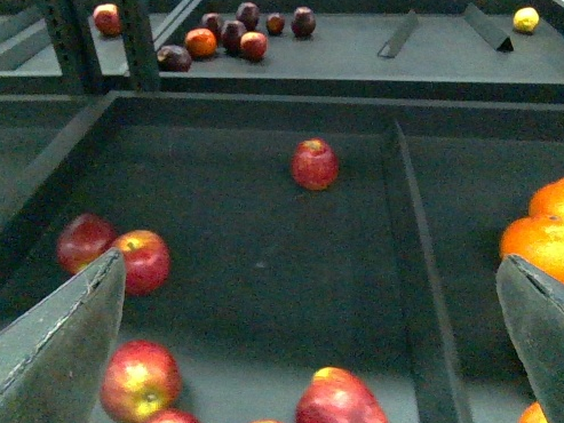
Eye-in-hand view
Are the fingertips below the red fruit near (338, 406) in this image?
no
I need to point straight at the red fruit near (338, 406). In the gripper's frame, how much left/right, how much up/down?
right by 5.0 centimeters, down by 32.4 centimeters
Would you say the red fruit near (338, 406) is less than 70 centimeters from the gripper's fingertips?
yes
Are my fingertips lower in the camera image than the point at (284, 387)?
no
